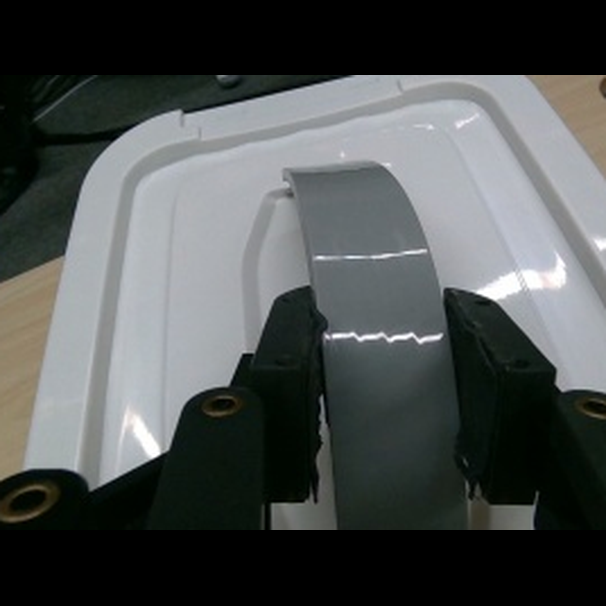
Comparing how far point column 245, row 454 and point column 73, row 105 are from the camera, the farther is point column 73, row 105.
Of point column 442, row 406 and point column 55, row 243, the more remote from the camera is point column 55, row 243.
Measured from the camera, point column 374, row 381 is 3.6 inches away.
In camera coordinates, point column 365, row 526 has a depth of 3.6 inches.
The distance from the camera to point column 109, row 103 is 64.0 inches.
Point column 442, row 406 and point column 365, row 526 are 1.0 inches apart.
